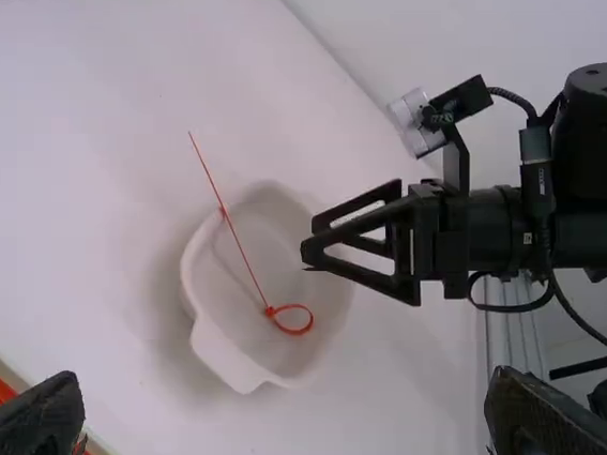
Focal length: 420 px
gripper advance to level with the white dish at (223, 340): 6.0 in
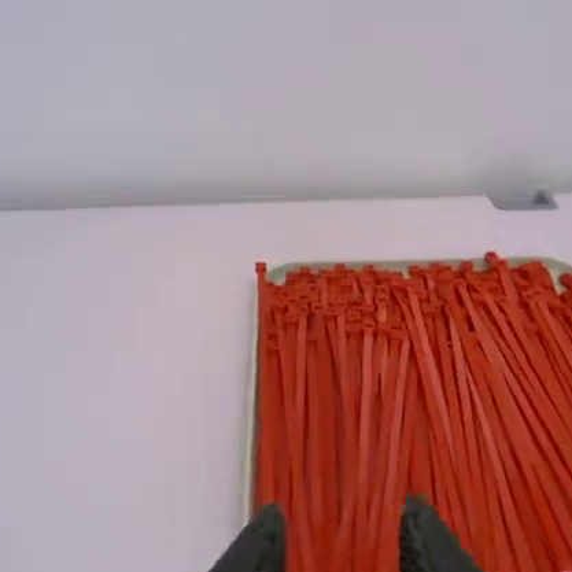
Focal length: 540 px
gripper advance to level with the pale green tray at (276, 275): 13.2 in
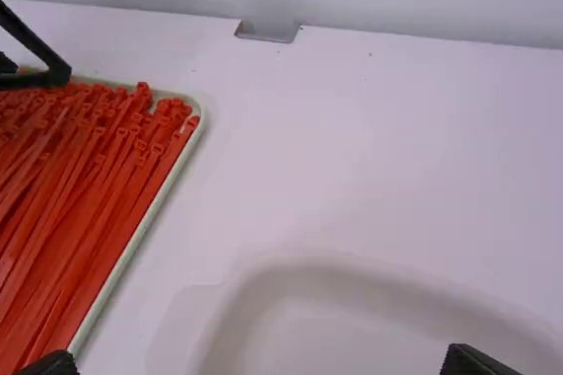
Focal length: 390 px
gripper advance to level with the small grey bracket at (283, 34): 14.9 in
